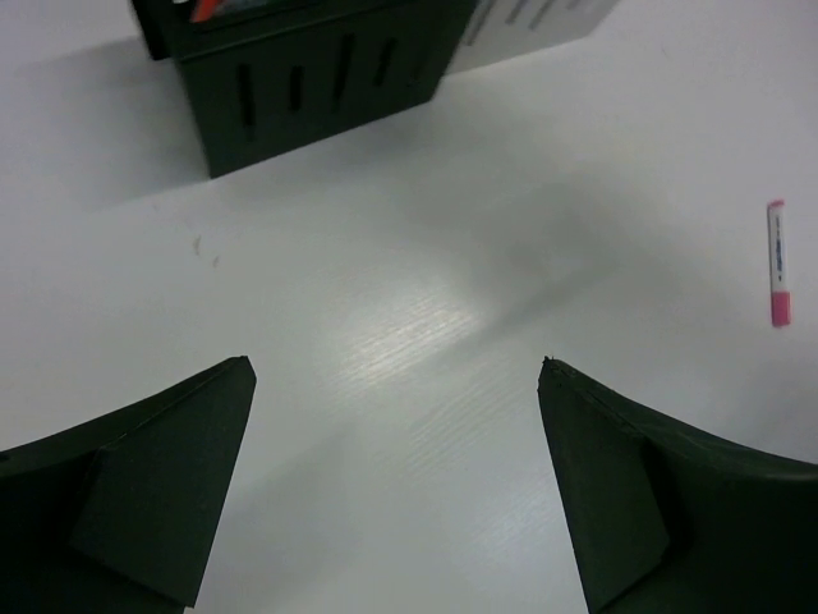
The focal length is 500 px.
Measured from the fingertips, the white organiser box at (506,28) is 14 inches away.
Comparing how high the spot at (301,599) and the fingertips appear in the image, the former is lower.
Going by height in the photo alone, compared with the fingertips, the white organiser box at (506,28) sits higher.
